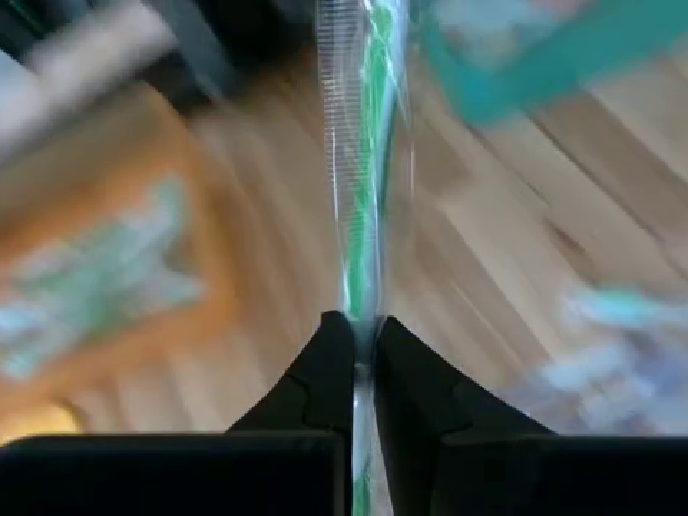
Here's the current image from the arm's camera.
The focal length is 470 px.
From where the camera stands, is the spot at pixel (187, 245) or the spot at pixel (455, 264) closer?
Options: the spot at pixel (455, 264) | the spot at pixel (187, 245)
Answer:
the spot at pixel (455, 264)
From where the camera stands, is the spot at pixel (318, 175) or the spot at pixel (576, 221) closer?
Options: the spot at pixel (318, 175) | the spot at pixel (576, 221)
Answer:
the spot at pixel (576, 221)
From the camera's point of view, is the spot at pixel (139, 260) more than 20 cm away?
Options: Yes | No
Answer:
Yes
From where this photo was taken, how far away is the spot at pixel (68, 356)?
Options: 70.3 cm | 7.4 cm | 33.2 cm | 15.7 cm
Answer:
33.2 cm
